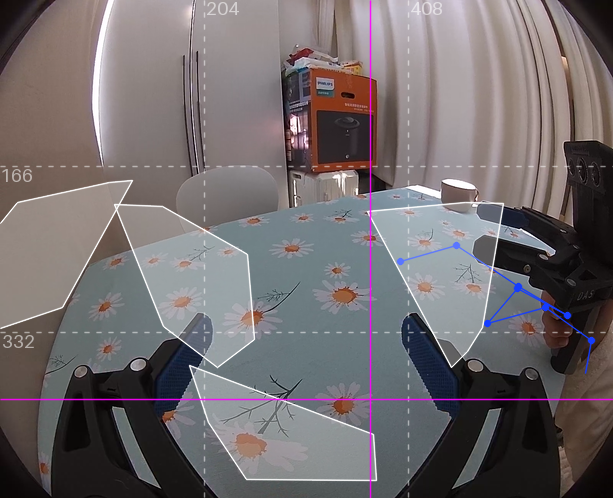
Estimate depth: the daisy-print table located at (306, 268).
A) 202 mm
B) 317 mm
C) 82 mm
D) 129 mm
B
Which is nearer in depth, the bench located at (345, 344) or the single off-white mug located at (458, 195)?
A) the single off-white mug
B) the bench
B
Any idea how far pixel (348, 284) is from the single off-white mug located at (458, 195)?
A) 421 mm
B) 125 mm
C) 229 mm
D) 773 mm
A
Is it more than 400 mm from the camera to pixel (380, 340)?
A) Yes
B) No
B
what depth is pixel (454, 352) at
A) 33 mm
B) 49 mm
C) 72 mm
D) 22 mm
C
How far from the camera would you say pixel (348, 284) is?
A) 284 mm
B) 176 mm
A
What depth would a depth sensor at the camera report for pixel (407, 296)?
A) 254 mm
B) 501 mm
A
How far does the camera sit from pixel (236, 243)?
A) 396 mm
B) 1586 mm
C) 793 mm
A
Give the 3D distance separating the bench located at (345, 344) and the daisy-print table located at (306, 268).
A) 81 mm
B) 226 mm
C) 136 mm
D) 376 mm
C
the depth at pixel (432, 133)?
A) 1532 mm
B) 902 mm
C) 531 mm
B
